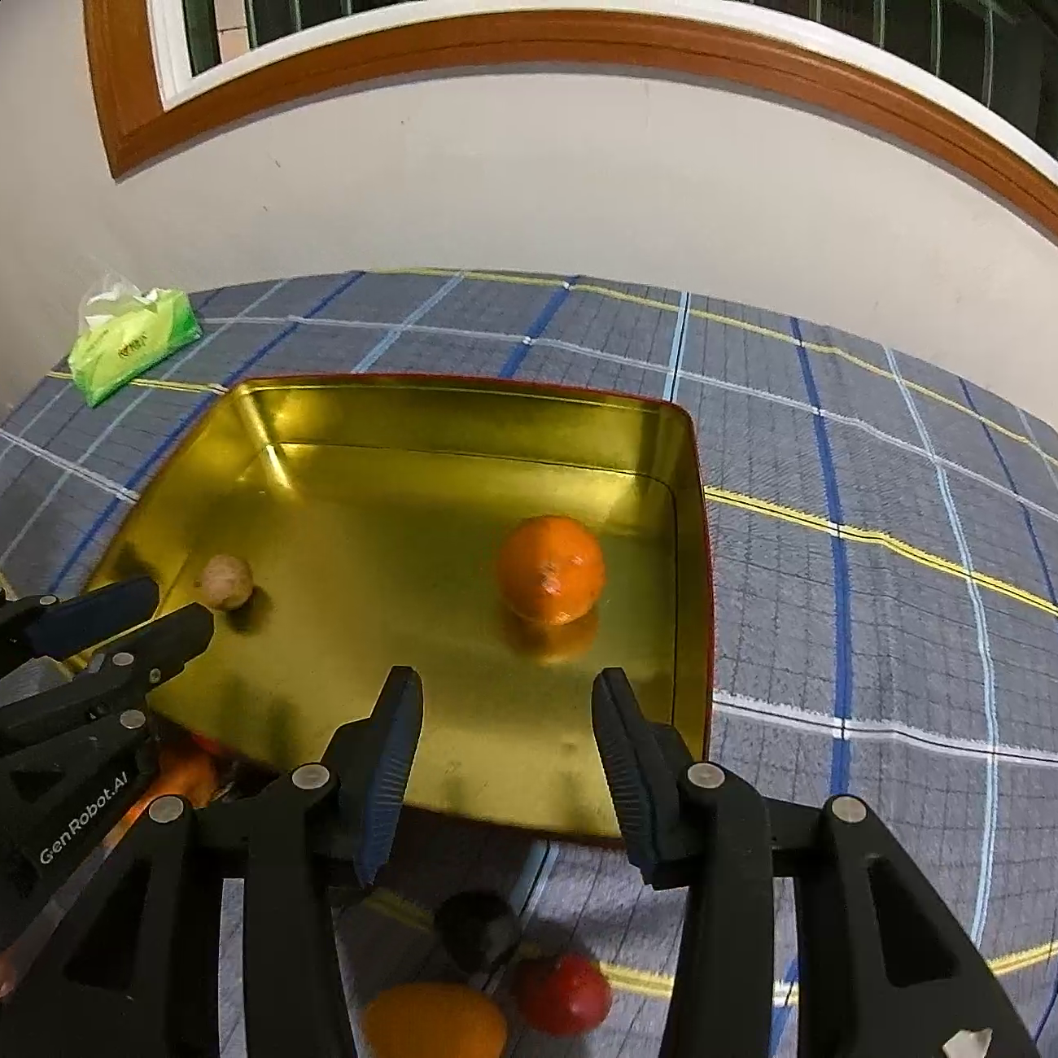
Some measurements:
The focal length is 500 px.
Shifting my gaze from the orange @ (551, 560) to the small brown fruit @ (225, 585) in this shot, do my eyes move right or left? left
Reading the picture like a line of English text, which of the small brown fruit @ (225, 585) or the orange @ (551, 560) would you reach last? the orange
